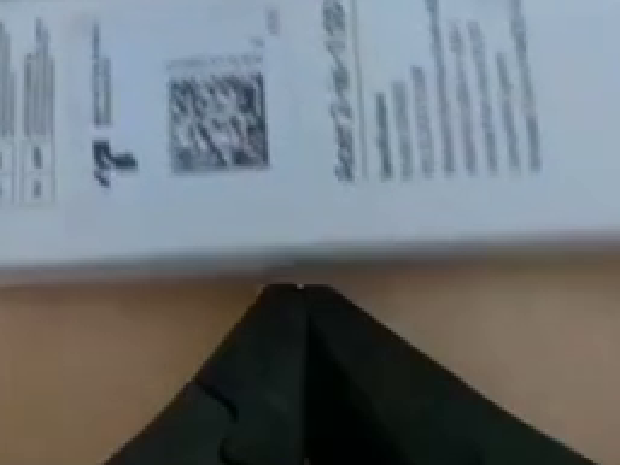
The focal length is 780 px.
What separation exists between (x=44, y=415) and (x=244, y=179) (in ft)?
0.146

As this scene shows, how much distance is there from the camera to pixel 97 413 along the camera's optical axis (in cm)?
10.7

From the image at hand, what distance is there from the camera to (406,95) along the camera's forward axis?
0.099 meters

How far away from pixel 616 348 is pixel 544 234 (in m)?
0.022

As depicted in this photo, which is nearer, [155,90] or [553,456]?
[553,456]

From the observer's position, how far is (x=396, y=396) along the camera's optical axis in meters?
0.074

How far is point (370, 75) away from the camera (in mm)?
100

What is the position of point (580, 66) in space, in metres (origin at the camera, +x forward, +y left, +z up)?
(0.101, -0.034, 0.021)

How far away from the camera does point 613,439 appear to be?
108mm

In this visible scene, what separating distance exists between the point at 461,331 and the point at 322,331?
0.029 meters

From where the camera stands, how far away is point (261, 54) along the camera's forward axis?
10.0 centimetres

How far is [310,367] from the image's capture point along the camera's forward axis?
8.6cm

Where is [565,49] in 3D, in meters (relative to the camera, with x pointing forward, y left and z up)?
(0.101, -0.032, 0.023)

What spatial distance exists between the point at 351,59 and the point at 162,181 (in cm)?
2.9

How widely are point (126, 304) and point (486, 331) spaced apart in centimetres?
5.0

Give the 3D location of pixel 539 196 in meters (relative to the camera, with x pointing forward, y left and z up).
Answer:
(0.099, -0.027, 0.005)

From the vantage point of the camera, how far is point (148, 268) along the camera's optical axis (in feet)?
0.323

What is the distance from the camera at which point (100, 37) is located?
9.9 centimetres

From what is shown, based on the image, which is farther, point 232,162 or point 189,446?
point 232,162

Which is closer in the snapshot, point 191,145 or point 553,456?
point 553,456

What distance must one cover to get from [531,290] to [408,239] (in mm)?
24
